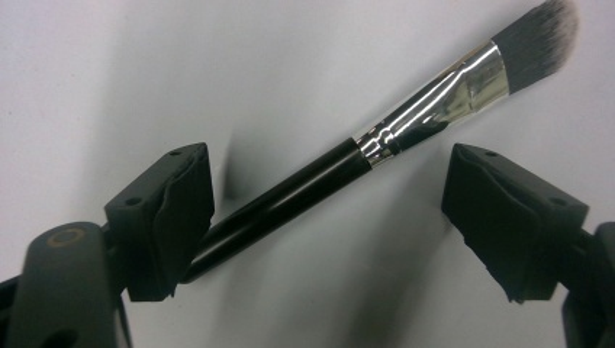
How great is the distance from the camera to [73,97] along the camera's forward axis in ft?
0.367

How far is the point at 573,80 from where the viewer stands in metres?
0.098

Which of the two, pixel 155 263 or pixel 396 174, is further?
pixel 396 174

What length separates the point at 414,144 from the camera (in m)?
0.097

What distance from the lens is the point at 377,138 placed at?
9.5 centimetres

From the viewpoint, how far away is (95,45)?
0.108 metres

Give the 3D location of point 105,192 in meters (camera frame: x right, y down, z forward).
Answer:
(-0.076, 0.007, 0.117)

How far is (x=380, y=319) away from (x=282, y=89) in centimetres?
9.1

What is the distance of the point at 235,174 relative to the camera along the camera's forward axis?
4.42 inches

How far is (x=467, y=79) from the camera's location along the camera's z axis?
3.58 inches

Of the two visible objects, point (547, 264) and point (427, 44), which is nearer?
point (547, 264)

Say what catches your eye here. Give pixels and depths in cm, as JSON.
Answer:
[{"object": "brush", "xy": [377, 137], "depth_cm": 9.5}]

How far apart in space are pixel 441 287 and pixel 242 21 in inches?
4.53

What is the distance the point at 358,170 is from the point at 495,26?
62 millimetres

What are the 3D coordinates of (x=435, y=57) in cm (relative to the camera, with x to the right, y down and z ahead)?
(4.1, -3.7, 10.0)

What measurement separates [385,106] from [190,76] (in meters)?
0.067

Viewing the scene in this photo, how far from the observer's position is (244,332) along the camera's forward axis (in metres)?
0.122
